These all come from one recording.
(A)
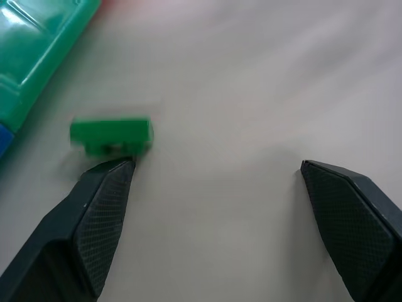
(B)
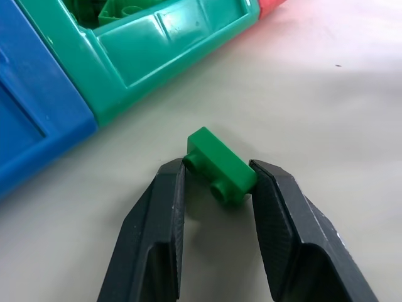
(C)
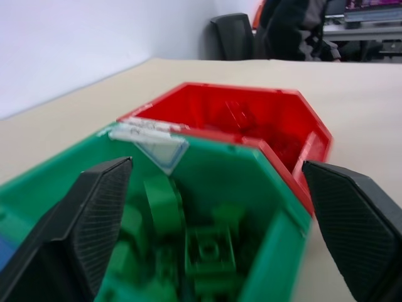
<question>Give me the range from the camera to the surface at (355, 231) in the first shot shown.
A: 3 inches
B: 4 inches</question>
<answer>A</answer>
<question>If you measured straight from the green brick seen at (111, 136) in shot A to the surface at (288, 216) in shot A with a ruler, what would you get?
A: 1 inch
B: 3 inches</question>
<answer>B</answer>
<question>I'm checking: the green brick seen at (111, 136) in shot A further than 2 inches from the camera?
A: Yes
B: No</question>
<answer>A</answer>
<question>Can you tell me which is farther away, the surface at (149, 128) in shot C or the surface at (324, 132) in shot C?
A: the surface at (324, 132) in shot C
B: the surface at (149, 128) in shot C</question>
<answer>A</answer>
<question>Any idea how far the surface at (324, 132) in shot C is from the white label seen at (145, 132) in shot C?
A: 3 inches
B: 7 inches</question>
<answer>B</answer>
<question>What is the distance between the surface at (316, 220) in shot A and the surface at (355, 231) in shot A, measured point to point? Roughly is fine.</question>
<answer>1 inch</answer>
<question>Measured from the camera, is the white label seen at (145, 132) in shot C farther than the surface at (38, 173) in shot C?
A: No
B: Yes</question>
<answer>B</answer>
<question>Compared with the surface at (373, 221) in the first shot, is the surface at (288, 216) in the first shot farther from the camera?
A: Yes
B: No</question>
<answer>A</answer>
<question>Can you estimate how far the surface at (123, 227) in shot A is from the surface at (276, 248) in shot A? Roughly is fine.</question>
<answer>2 inches</answer>
